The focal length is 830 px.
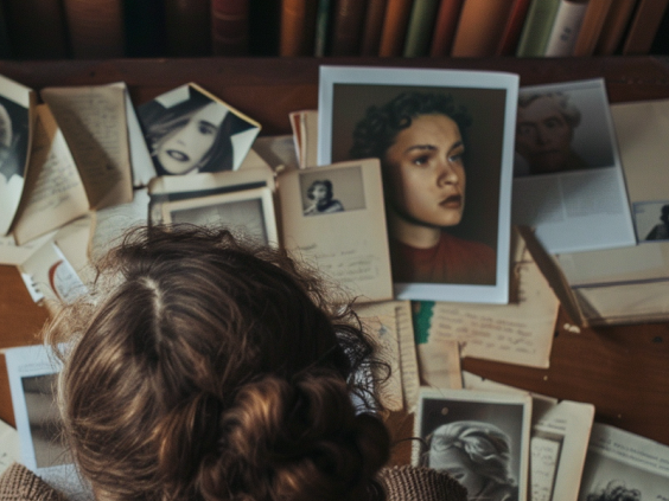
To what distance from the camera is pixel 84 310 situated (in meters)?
0.68

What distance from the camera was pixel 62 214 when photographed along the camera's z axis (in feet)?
3.05

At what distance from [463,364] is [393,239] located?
0.16m

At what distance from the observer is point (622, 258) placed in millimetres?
1013

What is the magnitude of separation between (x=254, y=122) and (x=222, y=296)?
50cm

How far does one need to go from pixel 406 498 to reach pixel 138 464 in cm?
39

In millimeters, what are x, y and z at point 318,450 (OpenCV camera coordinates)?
(-10, 119, 497)

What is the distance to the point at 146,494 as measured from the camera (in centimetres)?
52

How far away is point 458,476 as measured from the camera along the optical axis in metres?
0.92

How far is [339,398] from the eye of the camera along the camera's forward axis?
50 cm

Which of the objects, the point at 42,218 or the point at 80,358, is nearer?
the point at 80,358

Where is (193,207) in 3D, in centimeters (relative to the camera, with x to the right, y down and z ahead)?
(-16, -5, 95)

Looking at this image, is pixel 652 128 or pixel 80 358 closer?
pixel 80 358

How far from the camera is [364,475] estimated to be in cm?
52

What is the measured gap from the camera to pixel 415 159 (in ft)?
3.28

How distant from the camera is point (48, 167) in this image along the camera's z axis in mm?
937

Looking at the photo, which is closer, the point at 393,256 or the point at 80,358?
the point at 80,358

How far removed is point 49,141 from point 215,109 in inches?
7.9

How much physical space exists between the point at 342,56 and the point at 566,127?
0.29m

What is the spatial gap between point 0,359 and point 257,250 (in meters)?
0.37

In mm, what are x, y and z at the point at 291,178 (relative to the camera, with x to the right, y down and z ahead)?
(-51, -85, 971)
